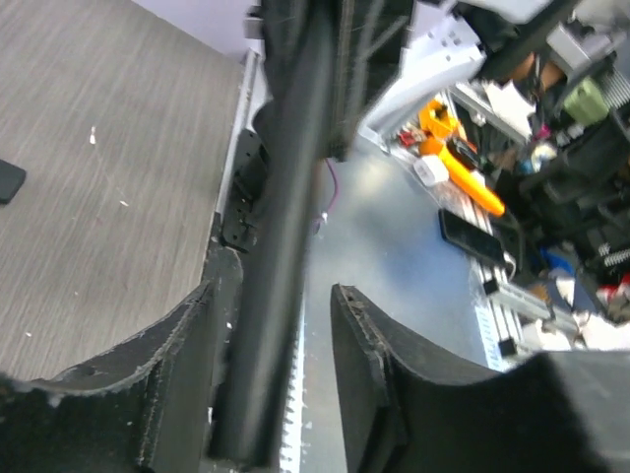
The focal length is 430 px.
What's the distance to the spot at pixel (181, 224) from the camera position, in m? 0.459 meters
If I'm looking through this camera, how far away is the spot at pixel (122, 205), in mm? 427 millimeters
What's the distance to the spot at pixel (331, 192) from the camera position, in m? 0.650 meters
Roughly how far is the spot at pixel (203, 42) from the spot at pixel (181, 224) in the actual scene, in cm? 37.8 centimeters
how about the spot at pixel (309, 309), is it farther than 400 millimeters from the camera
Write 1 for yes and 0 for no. 1
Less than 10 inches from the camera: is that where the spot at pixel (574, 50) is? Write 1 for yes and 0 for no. 0
